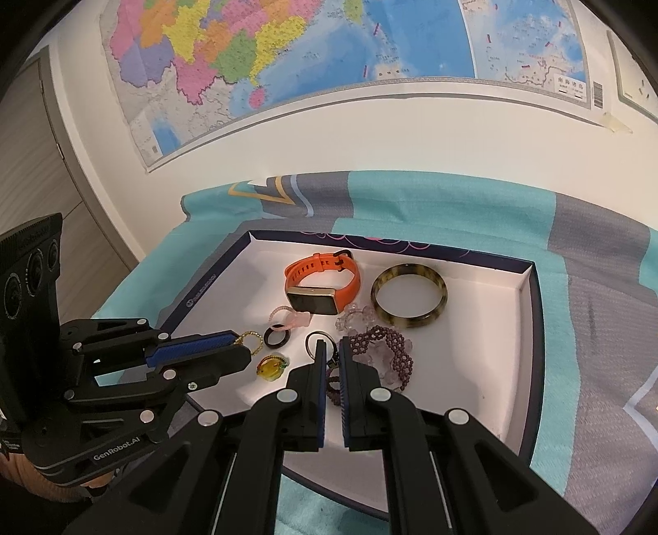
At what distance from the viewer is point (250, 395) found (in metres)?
0.17

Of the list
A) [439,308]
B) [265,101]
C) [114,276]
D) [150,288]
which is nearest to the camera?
[439,308]

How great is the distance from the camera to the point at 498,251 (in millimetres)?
198

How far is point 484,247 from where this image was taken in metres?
0.20

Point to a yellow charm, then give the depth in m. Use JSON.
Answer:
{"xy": [272, 367], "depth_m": 0.173}

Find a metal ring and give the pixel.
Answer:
[309, 345]

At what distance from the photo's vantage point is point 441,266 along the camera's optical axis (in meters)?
0.19

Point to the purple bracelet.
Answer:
(387, 350)

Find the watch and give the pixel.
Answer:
[325,284]

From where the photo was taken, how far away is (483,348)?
0.484ft

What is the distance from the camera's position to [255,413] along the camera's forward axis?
68mm

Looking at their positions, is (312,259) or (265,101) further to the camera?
(265,101)

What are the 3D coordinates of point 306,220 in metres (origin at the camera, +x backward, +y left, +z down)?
(-0.342, 0.033, -0.089)

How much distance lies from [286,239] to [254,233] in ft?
0.16

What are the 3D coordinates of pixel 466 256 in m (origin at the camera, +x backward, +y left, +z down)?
(-0.178, -0.107, -0.022)

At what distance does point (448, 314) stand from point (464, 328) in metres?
0.02

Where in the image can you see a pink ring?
(284,320)

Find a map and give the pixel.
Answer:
(329, 54)

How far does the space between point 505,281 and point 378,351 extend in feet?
0.40

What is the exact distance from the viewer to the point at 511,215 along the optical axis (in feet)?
0.70

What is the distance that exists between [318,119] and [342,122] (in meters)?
0.03

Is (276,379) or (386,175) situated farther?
(386,175)

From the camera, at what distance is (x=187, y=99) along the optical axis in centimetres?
30.6
